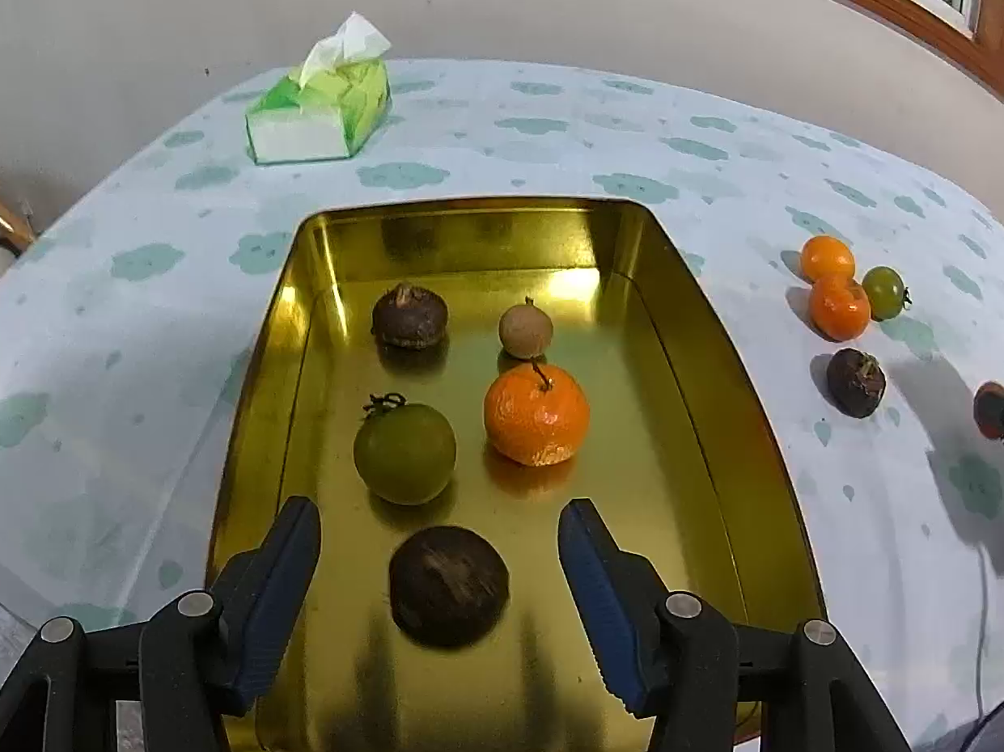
Operator: Tell me how far into the scene the gold tin tray sits, measured from the camera.
Robot: Roughly 18.8 centimeters
Operator: I'm curious how wide the green tomato at [404, 444] is.
Robot: Roughly 3.5 centimeters
Operator: Depth reading at the green tomato at [404, 444]?
Robot: Roughly 16.6 centimeters
